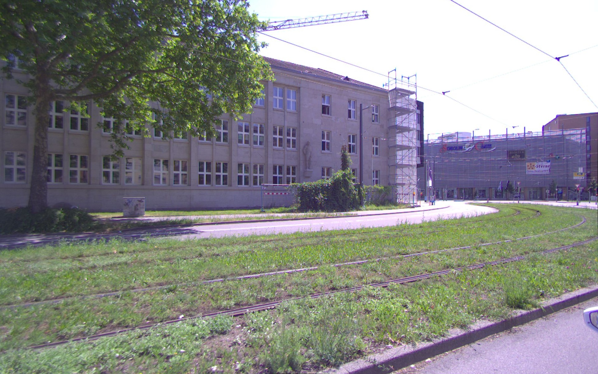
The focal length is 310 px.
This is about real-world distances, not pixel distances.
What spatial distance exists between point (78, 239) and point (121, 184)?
54.2ft

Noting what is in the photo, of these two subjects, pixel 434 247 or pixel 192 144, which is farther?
pixel 192 144

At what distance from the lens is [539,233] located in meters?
9.78

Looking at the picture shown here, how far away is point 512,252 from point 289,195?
22815mm

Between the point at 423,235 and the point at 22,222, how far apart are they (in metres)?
14.4

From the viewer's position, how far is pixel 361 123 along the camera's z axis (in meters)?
32.9

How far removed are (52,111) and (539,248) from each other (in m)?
26.6

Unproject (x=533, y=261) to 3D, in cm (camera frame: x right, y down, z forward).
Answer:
(434, 129, 573)

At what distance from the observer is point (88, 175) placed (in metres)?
21.1

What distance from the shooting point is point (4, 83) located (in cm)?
1925

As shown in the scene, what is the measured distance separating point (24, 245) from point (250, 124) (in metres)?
21.5

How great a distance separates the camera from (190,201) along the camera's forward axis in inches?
958

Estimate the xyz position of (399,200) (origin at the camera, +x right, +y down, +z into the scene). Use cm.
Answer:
(995, 111, 3109)

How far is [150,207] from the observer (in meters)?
19.4

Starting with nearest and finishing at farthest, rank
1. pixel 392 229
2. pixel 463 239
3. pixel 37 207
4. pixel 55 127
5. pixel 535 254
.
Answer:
pixel 535 254 < pixel 463 239 < pixel 392 229 < pixel 37 207 < pixel 55 127

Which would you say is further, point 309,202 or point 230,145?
point 230,145

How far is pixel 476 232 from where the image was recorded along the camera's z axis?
9.94 m

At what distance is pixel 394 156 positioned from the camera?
33.0 m

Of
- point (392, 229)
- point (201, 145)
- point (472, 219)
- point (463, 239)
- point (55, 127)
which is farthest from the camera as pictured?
point (201, 145)

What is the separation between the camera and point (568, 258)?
5927 millimetres

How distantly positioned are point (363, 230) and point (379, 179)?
24.9 metres

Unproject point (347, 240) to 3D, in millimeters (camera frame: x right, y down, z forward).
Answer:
(1191, 1255, 7857)
